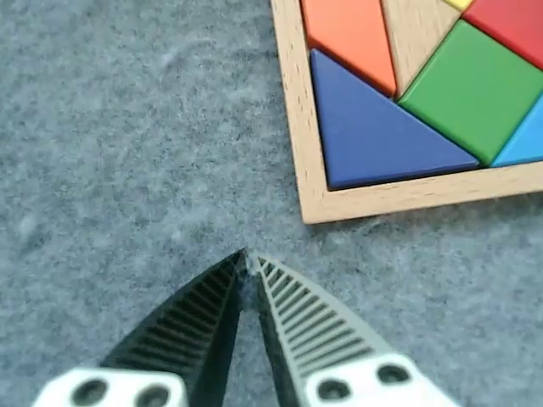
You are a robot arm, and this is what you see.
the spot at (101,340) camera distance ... 0.14 metres
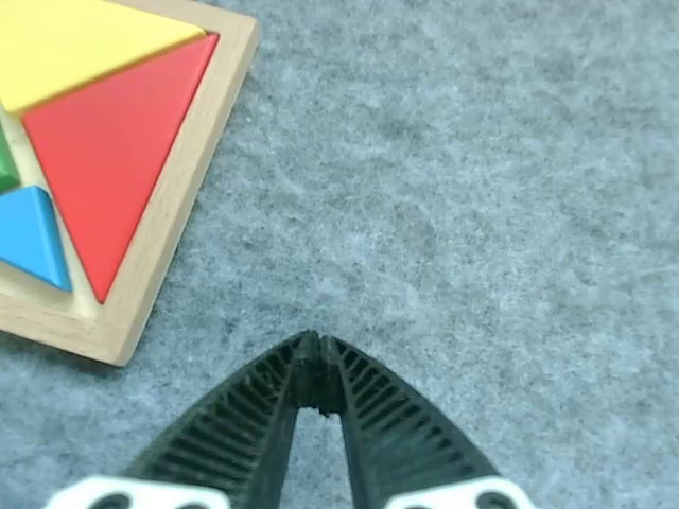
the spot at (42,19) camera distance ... 0.16 metres
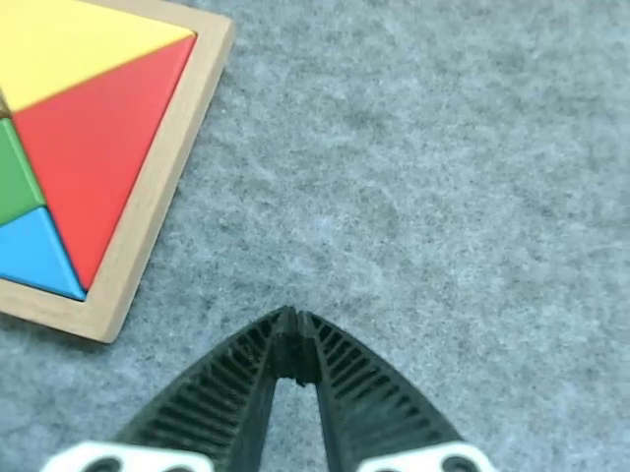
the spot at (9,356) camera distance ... 0.14 metres
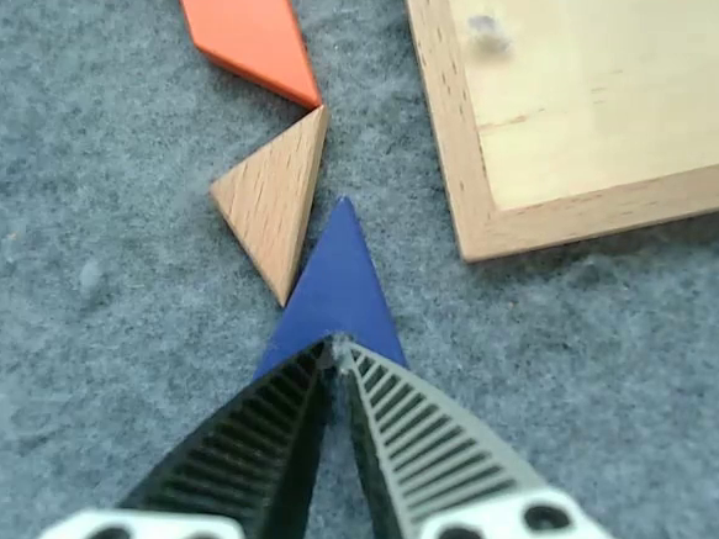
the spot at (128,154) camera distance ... 0.15 metres
